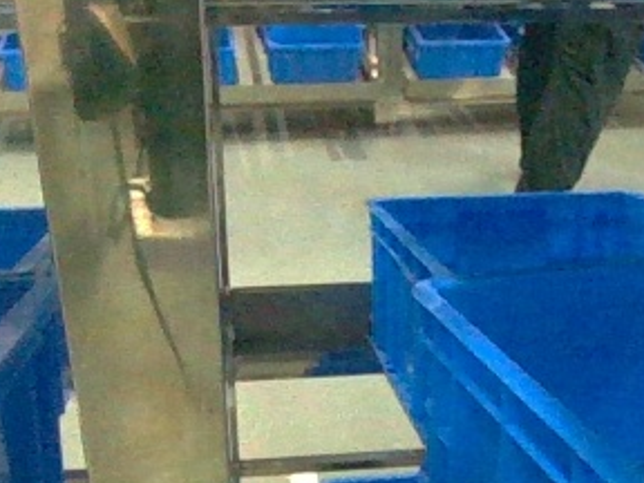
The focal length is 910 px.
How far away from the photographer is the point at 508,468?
448 millimetres

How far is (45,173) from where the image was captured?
0.205 metres

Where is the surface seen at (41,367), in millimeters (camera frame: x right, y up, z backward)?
(-198, -90, -635)

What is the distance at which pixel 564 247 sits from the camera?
41.98 inches

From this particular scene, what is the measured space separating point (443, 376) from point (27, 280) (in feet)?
1.040

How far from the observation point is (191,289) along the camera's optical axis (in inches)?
8.52

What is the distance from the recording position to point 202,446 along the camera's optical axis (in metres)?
0.232

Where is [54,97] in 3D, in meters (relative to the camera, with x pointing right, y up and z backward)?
(-0.056, 0.030, -0.197)

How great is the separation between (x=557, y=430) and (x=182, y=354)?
0.700 feet

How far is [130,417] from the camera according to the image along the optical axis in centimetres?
22.7

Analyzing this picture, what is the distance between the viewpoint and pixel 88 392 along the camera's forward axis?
22.4 cm

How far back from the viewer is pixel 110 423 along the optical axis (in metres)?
0.227

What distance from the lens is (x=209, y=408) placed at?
8.97 inches

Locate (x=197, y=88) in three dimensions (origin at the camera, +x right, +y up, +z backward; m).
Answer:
(-0.026, 0.032, -0.200)
